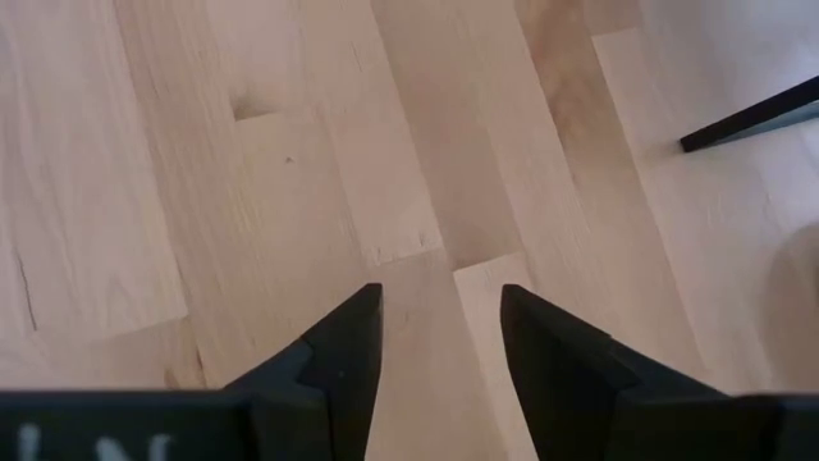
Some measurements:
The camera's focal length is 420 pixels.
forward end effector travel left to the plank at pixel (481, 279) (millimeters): 120
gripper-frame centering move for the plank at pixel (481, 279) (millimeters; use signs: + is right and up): 31, -55
